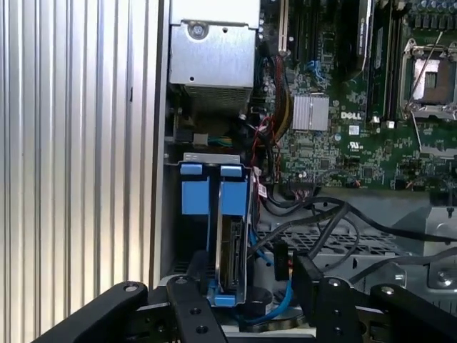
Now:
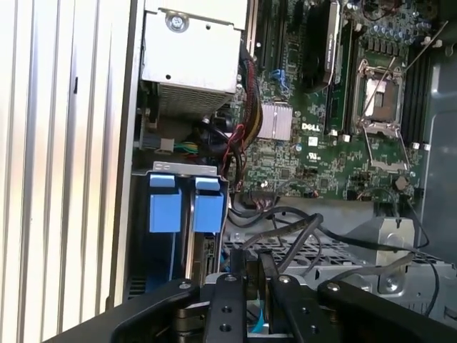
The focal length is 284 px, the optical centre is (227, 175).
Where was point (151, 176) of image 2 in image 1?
[182, 166]
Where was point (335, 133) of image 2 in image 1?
[377, 120]
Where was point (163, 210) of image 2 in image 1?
[192, 194]
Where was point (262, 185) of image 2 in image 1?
[300, 176]
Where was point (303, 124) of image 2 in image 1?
[343, 113]
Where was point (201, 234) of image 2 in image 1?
[228, 217]
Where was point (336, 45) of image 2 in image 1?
[369, 28]
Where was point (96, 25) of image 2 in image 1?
[145, 40]
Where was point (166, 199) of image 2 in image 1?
[195, 185]
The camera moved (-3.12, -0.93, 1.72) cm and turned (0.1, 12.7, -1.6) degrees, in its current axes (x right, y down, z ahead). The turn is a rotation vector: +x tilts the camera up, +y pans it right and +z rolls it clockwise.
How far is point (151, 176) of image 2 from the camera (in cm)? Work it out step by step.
In image 1: (182, 166)
Lens distortion: small
Corrected for the turn = (182, 166) rotated by (-0.1, -12.7, 1.6) degrees = (114, 164)
Disparity in x = 114 − 151 = -37 px
Pixels from centre = 114 − 227 = -113 px
Depth = (focal length × move right − pixels from centre × move ahead) ÷ disparity = (284 × (-3.12) − (-113) × 1.72) ÷ (-37) = (-886.08 − (-194.36)) ÷ (-37) = -691.72 ÷ (-37) = 18.7 cm
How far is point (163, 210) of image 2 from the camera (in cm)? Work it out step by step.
In image 1: (192, 194)
Lens distortion: small
Corrected for the turn = (192, 194) rotated by (-0.1, -12.7, 1.6) degrees = (125, 194)
Disparity in x = 125 − 163 = -38 px
Pixels from centre = 125 − 227 = -102 px
Depth = (focal length × move right − pixels from centre × move ahead) ÷ disparity = (284 × (-3.12) − (-102) × 1.72) ÷ (-38) = (-886.08 − (-175.44)) ÷ (-38) = -710.64 ÷ (-38) = 18.7 cm
